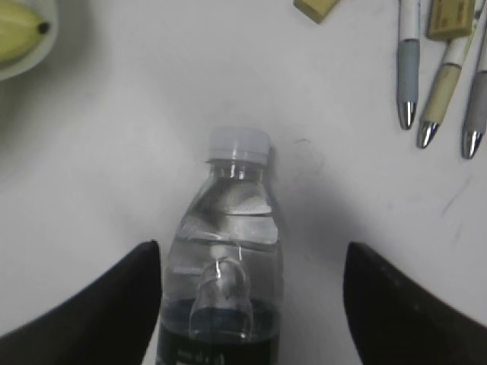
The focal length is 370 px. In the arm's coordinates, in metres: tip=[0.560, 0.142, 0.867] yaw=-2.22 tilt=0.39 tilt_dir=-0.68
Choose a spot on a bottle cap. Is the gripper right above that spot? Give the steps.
Bottle cap: at (240, 145)
Where the gripper would land: (247, 232)
Offset right in the picture ≈ -0.004 m
Offset up in the picture ≈ 0.050 m
Picture right, in the arm's axes = (cos(yaw), sin(yaw)) = (cos(-2.22), sin(-2.22)) = (-0.605, -0.797)
Picture up, in the arm's axes = (-sin(yaw), cos(yaw)) = (0.797, -0.605)
Move = offset right × picture right + offset up × picture up = -0.004 × (-0.605, -0.797) + 0.050 × (0.797, -0.605) = (0.042, -0.027) m
Goal = tip + move = (0.560, 0.142) + (0.042, -0.027) = (0.602, 0.115) m
Length of the move = √(0.042² + (-0.027)²) = 0.050 m
Lined up (within 0.02 m)? 0.050 ≥ 0.02, so no
